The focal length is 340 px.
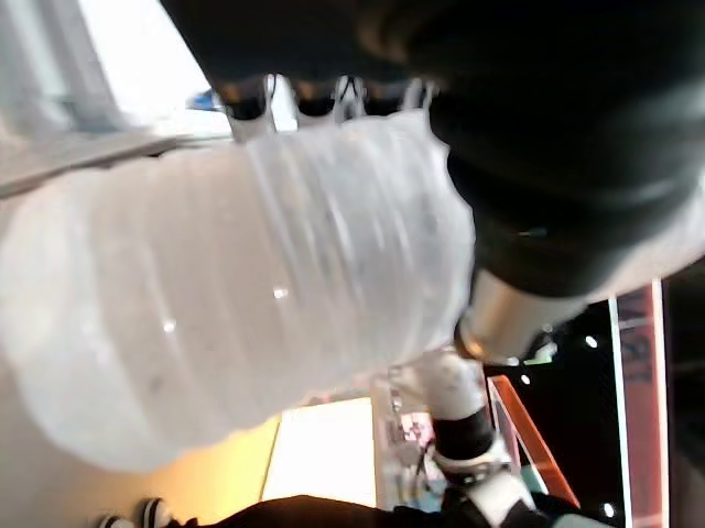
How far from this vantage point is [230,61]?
0.272 ft

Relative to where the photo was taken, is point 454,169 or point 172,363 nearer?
point 454,169

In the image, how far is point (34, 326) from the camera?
0.366 feet

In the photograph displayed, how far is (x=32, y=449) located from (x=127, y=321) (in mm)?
176

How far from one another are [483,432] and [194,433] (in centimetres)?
32.7

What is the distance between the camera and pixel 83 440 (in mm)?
110

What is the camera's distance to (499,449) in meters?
0.379

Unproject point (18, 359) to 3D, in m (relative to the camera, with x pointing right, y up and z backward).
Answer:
(-0.101, -0.023, -0.103)

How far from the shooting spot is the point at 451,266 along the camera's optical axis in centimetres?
11.9

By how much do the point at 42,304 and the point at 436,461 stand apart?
1.209 feet

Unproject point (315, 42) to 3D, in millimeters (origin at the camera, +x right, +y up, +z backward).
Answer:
(-9, 51, -74)

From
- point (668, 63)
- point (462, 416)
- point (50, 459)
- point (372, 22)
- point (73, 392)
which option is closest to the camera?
point (668, 63)

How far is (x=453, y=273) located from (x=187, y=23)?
0.314 ft

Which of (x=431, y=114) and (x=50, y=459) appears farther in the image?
(x=50, y=459)

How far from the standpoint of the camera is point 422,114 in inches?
5.31

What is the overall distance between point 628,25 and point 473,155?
0.095 ft

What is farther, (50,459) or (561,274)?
(50,459)

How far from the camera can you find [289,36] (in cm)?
7.5

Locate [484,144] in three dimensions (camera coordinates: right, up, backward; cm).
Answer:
(2.3, 2.5, -6.4)

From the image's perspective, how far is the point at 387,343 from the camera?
0.410 ft

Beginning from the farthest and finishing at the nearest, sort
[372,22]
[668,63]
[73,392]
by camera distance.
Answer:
[73,392] → [372,22] → [668,63]

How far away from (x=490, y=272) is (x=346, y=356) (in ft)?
0.232

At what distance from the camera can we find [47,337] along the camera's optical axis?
0.366 feet
